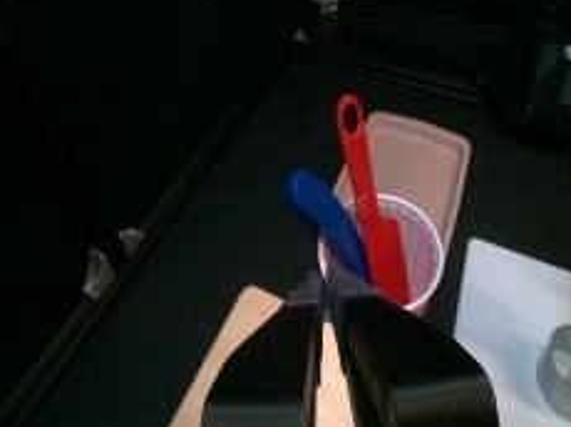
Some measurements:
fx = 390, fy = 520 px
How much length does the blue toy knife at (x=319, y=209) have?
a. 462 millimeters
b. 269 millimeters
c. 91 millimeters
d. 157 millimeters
c.
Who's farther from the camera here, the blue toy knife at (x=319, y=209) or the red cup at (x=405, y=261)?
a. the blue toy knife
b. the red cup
b.
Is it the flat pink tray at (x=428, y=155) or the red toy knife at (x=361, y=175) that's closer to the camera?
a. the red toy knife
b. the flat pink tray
a.
